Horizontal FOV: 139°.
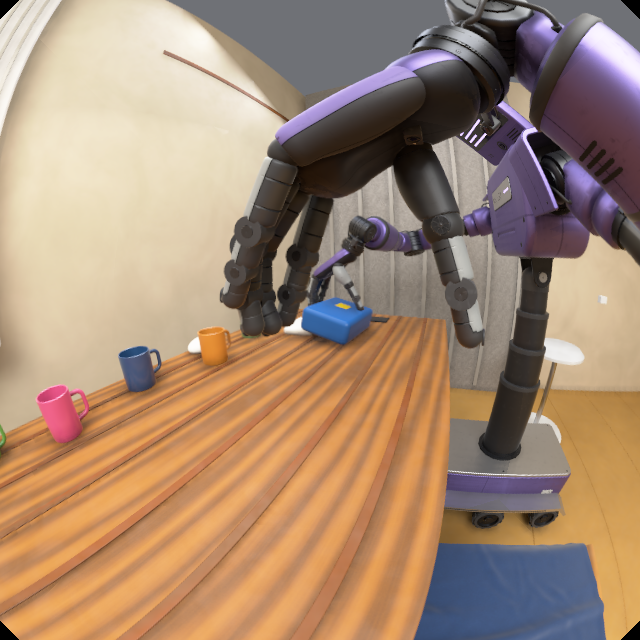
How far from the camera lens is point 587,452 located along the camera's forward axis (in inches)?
33.55

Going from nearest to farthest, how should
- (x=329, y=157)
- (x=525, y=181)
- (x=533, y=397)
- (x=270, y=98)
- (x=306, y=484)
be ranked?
1. (x=329, y=157)
2. (x=306, y=484)
3. (x=525, y=181)
4. (x=533, y=397)
5. (x=270, y=98)

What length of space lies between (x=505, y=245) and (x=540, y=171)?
1.460 feet

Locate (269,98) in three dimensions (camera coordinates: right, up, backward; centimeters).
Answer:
(-37.2, 163.0, -144.4)

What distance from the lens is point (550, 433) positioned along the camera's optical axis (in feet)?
2.689

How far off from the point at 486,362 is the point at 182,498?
2069 millimetres

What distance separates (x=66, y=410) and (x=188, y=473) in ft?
1.014

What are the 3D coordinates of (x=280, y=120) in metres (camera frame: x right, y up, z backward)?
(-0.303, 1.529, -1.613)

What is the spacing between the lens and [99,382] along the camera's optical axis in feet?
2.468

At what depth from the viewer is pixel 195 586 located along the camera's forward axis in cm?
15.5

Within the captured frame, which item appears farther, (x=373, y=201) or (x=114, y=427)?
(x=373, y=201)

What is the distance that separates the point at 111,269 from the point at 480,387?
7.943ft

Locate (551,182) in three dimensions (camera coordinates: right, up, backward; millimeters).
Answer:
(487, 289, -350)

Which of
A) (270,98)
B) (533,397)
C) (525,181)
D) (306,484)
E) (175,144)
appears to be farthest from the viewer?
(270,98)

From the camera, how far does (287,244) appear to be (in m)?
1.924

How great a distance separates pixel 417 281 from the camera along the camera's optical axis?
1839 millimetres

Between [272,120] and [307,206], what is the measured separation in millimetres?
1879

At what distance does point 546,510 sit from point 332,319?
114.5cm

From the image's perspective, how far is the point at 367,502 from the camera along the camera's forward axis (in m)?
0.289

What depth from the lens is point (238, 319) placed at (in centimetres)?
151.3

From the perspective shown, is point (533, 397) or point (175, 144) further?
point (175, 144)

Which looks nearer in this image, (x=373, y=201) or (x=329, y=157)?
(x=329, y=157)

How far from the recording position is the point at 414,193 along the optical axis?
0.663 feet
